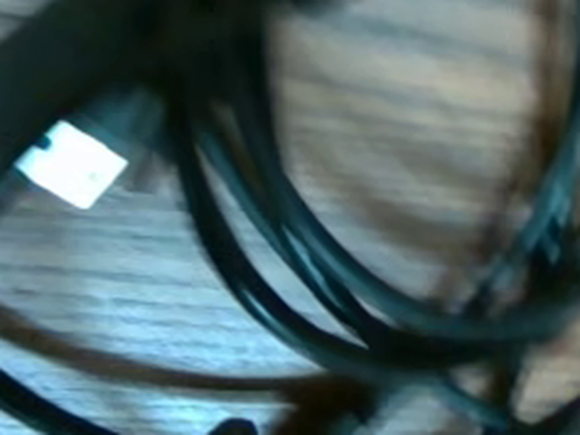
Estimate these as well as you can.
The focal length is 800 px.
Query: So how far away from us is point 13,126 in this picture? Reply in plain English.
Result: Estimated at 13.6cm.
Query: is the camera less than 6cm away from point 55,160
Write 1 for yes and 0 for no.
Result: 0
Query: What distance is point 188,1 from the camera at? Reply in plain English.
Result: About 12.8cm from the camera.
